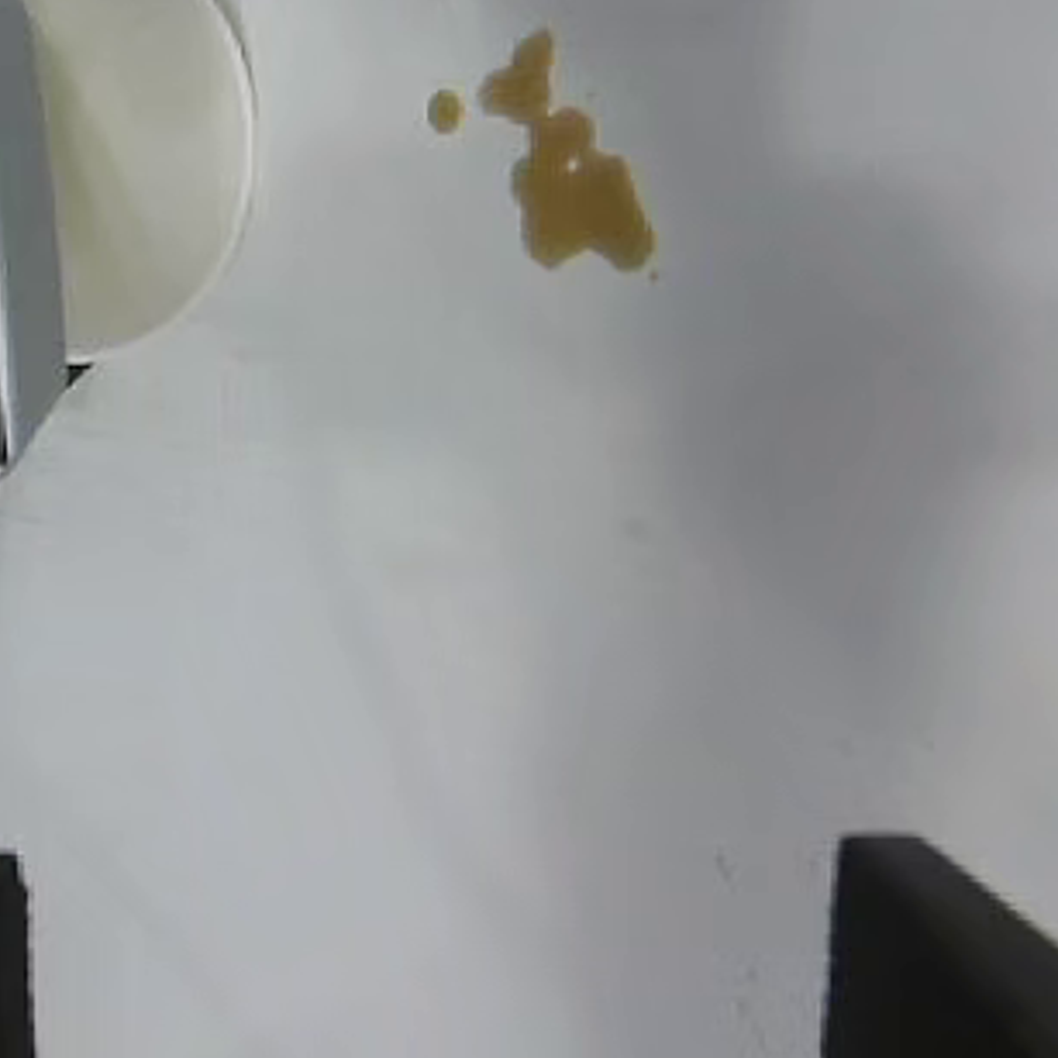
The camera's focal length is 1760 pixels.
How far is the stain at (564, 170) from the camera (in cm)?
34.7
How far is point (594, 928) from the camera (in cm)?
35.1
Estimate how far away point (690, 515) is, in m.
0.333
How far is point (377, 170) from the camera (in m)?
0.367
